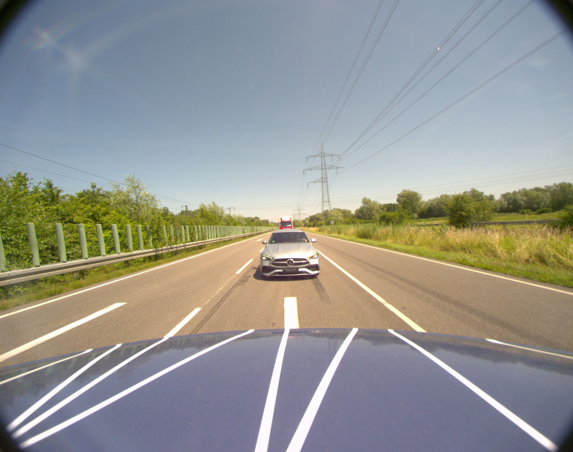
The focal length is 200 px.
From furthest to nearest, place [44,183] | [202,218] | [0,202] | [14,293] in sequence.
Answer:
[202,218] → [44,183] → [0,202] → [14,293]

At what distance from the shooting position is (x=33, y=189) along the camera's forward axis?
30.4 ft

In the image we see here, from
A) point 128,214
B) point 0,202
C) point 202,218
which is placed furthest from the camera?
point 202,218

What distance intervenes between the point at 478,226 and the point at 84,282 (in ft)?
86.7

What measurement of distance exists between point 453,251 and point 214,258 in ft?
40.7

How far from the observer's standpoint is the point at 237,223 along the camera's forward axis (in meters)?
35.8

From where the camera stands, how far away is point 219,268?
28.0 feet

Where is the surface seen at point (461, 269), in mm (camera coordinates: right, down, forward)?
(5905, 1394, 6841)

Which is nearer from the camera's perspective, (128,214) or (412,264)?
(412,264)

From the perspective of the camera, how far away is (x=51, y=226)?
23.3 feet

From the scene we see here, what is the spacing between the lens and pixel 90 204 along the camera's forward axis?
10.9 m

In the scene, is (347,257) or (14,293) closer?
(14,293)

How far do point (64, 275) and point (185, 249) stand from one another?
23.4ft

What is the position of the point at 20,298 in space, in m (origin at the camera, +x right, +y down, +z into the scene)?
(-7.03, 1.85, 5.30)

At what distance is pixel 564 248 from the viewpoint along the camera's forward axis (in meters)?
6.37

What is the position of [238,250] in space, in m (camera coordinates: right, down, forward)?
(-3.81, 1.70, 15.60)

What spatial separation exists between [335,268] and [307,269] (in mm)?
2323

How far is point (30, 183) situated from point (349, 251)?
1645cm

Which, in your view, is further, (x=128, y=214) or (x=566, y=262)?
(x=128, y=214)

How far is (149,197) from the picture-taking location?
15.9m

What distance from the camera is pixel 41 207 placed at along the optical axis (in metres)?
8.03

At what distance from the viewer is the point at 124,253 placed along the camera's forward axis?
901cm

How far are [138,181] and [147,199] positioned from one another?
1.59m
